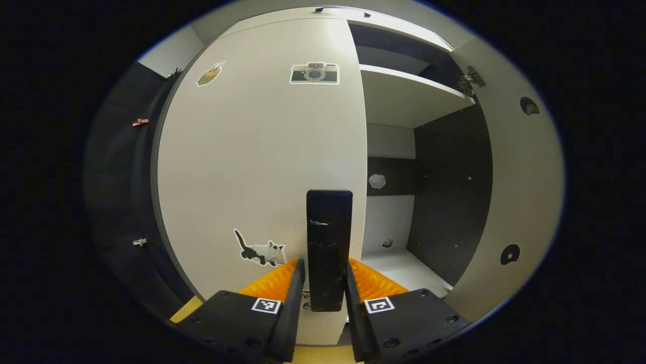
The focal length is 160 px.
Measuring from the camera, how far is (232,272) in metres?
0.146

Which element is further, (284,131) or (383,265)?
(383,265)

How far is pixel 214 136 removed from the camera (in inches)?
5.23

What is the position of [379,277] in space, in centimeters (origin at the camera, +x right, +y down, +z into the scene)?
(4.1, 7.6, 9.2)

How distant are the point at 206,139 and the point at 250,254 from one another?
0.476 ft

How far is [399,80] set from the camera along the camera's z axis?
0.186 metres

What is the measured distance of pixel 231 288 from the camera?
149 millimetres

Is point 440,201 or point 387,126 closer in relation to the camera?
point 440,201

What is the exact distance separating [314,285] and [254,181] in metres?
0.115

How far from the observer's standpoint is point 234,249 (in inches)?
5.62

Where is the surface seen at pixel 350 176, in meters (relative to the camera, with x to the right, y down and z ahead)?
(0.024, -0.008, 0.136)

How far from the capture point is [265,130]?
133 mm

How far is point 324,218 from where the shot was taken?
101 mm

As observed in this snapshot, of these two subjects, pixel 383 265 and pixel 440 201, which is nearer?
pixel 440 201

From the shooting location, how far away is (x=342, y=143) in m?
0.134

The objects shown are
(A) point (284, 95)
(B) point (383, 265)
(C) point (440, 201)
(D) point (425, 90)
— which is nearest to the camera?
(A) point (284, 95)

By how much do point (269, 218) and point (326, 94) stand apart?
142 millimetres

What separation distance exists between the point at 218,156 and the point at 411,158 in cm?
48.8

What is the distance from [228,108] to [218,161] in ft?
0.210

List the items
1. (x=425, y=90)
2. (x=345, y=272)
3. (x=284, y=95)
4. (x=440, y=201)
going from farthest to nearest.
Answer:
(x=440, y=201), (x=425, y=90), (x=284, y=95), (x=345, y=272)

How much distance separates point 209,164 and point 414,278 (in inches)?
18.86

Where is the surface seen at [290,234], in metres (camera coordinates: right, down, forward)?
(-0.029, 0.052, 0.140)

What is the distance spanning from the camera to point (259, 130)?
0.437 feet
